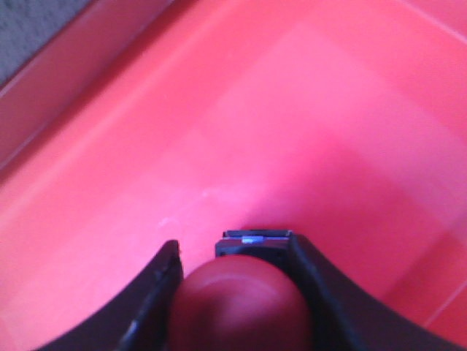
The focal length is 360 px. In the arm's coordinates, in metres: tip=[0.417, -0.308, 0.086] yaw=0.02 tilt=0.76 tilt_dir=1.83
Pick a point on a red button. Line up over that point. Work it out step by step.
Red button: at (244, 304)
Going straight down, the gripper lands at: (240, 265)
Offset right in the image ≈ 0.007 m
Offset up in the image ≈ -0.012 m
Image right, in the arm's axes = (cos(yaw), sin(yaw)) = (cos(0.02), sin(0.02)) = (1.000, 0.020)
Image up, in the arm's axes = (-sin(yaw), cos(yaw)) = (-0.020, 1.000)
Move = offset right × image right + offset up × image up = 0.007 × (1.000, 0.020) + (-0.012) × (-0.020, 1.000) = (0.007, -0.012) m
New position = tip + move = (0.417, -0.308) + (0.007, -0.012) = (0.424, -0.320) m
Length of the move = √(0.007² + (-0.012)²) = 0.014 m
Lined up already (within 0.02 m)? 0.014 < 0.02, so yes
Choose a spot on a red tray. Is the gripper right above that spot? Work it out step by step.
Red tray: at (292, 110)
Going straight down, the gripper lands at: (240, 265)
Offset right in the image ≈ 0.019 m
Offset up in the image ≈ 0.083 m
Image right, in the arm's axes = (cos(yaw), sin(yaw)) = (cos(0.02), sin(0.02)) = (1.000, 0.020)
Image up, in the arm's axes = (-sin(yaw), cos(yaw)) = (-0.020, 1.000)
Move = offset right × image right + offset up × image up = 0.019 × (1.000, 0.020) + 0.083 × (-0.020, 1.000) = (0.017, 0.083) m
New position = tip + move = (0.417, -0.308) + (0.017, 0.083) = (0.434, -0.225) m
Length of the move = √(0.017² + 0.083²) = 0.085 m
Lined up (within 0.02 m)? 0.085 ≥ 0.02, so no
